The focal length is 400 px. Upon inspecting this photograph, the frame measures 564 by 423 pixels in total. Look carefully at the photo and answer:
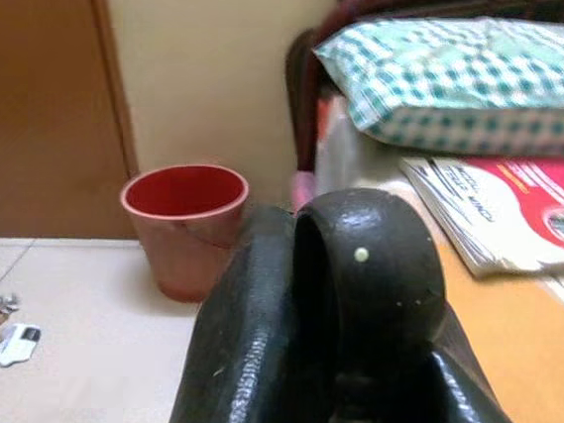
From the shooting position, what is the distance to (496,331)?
317 millimetres

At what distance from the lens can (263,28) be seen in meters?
0.909

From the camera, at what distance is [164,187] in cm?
109.2

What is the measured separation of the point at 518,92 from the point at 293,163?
0.663 meters

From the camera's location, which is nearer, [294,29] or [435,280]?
[435,280]

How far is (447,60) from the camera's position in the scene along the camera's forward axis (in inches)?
20.44

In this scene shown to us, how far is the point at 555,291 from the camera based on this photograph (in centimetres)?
35.3

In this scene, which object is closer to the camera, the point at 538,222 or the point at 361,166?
the point at 538,222

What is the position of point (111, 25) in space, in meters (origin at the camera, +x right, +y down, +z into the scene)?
(-0.392, -0.430, 0.914)

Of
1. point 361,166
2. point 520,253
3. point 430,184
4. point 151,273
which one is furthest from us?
point 151,273

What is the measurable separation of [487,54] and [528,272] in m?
0.318

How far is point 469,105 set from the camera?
18.94 inches

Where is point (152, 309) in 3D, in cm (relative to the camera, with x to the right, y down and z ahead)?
(-33.0, 24.7, 104.1)

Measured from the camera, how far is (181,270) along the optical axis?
995 mm

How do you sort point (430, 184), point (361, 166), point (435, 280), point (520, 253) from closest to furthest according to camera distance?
point (435, 280)
point (520, 253)
point (430, 184)
point (361, 166)

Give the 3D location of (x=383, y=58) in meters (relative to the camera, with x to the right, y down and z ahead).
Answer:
(0.140, -0.212, 0.551)

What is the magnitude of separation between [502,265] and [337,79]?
1.624 ft

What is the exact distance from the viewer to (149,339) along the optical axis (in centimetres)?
96.9

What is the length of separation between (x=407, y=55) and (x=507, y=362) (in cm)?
40.1

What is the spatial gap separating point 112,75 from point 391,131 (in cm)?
77.2

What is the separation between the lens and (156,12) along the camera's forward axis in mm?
897

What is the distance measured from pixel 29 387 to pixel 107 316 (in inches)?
8.32

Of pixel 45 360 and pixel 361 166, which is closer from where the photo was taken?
pixel 361 166
